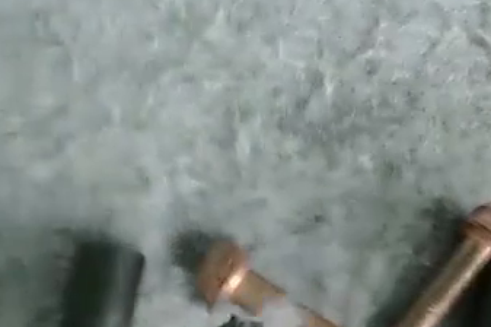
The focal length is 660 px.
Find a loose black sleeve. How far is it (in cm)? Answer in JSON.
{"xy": [93, 311], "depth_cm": 15.6}
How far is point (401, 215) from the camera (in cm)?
19.2
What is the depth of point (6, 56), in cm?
17.8
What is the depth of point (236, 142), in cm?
18.6
